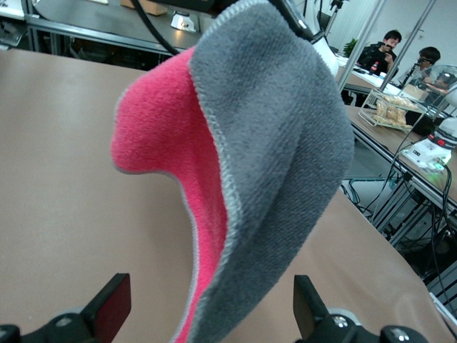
At which pixel can you see the towel, and how far away, in inches? Don't guess: give skip if it isn't shown.
<264, 179>, 5in
